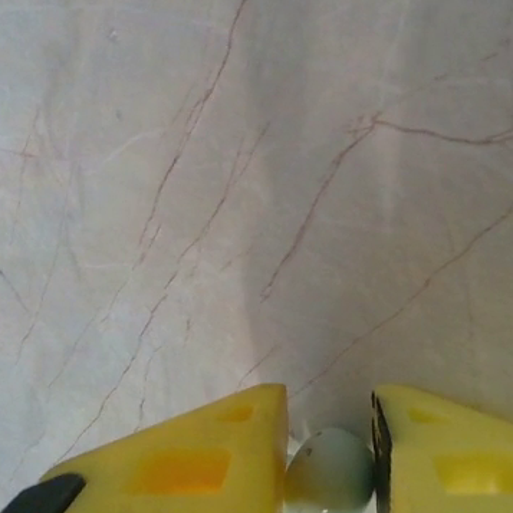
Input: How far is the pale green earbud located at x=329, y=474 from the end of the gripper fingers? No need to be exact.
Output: 1 cm
